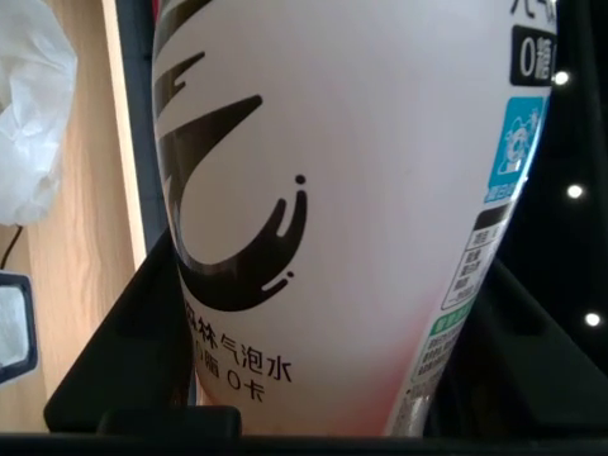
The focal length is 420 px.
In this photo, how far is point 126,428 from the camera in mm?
61

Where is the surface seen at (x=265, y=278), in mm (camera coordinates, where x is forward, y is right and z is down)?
(68, -6, 8)

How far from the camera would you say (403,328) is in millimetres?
71

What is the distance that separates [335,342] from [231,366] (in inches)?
0.90

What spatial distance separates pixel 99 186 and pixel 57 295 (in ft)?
0.612

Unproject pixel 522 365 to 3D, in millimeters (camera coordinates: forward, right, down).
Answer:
(76, 39, 25)

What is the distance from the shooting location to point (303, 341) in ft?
0.235

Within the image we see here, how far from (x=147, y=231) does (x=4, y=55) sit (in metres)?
0.279

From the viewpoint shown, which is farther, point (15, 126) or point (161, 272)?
point (15, 126)

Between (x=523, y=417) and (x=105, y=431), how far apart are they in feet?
0.217

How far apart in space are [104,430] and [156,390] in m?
0.011

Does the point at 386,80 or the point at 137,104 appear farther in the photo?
the point at 137,104

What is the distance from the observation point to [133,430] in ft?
0.199

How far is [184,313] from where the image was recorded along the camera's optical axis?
0.089 metres

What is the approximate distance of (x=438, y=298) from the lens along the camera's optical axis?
0.070 metres

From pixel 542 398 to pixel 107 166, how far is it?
2.375ft

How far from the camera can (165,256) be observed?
10.0 cm

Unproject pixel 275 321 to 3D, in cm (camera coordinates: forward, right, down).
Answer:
(7.1, -0.5, 1.6)

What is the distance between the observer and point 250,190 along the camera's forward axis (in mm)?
64

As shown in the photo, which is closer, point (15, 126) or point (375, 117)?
point (375, 117)

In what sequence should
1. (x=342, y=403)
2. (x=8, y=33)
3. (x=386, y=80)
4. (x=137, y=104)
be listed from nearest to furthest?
(x=386, y=80) < (x=342, y=403) < (x=8, y=33) < (x=137, y=104)

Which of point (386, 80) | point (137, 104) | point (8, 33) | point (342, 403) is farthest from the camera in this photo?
point (137, 104)

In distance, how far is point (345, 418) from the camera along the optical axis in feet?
0.262
